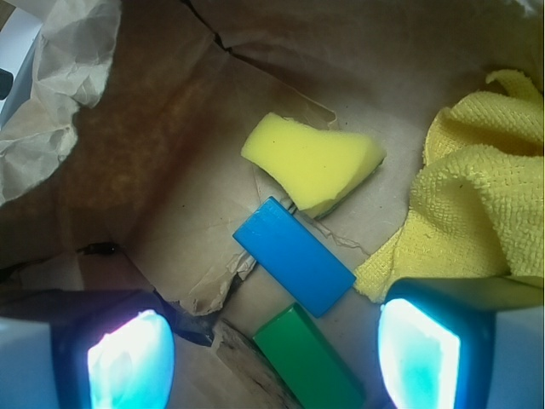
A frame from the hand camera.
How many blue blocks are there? One
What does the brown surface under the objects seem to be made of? Brown paper
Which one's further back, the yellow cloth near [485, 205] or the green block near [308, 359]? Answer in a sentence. Of the yellow cloth near [485, 205] and the green block near [308, 359], the one farther from the camera is the green block.
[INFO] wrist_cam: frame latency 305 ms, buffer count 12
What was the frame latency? 305 ms
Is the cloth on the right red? No, it's yellow
